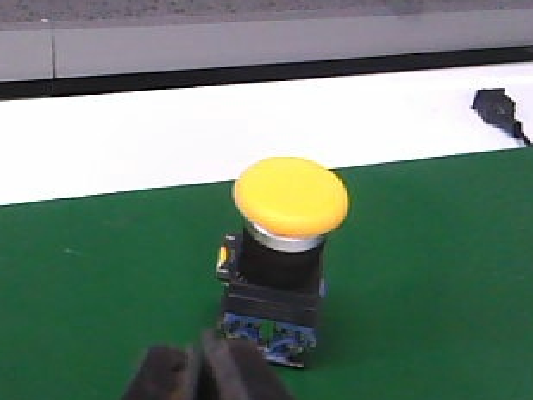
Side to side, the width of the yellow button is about 39 millimeters.
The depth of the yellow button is 288 millimeters.
